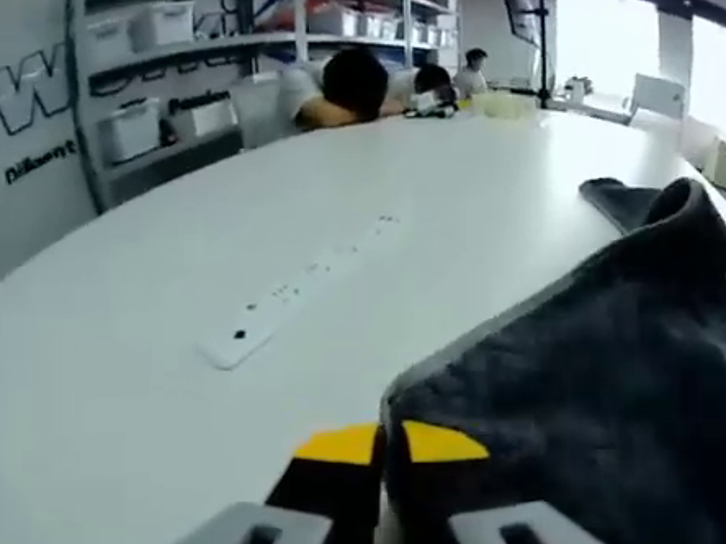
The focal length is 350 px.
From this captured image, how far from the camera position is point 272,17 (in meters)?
2.19

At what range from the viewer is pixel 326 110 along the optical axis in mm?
1043

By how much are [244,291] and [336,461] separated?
10.69 inches

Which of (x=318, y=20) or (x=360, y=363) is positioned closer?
(x=360, y=363)

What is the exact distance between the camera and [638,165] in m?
0.66

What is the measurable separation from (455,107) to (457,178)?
2.566ft

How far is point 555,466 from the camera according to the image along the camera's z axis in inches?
5.12

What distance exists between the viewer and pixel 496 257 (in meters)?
0.34

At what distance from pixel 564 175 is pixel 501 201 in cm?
22.6

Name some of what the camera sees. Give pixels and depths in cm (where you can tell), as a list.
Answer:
- person (345, 87): 111.2 cm
- white power strip (308, 291): 32.0 cm
- towel (627, 381)

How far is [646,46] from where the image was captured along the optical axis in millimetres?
3223

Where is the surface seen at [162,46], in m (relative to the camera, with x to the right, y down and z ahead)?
(-1.084, -1.132, 1.270)

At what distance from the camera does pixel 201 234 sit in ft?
1.52

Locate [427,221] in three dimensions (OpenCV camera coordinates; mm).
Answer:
(80, -63, 421)

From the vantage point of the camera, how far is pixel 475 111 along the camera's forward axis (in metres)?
1.21

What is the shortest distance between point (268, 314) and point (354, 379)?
0.11m

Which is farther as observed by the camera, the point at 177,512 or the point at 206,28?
the point at 206,28

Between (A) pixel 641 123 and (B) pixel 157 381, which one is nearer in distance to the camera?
(B) pixel 157 381
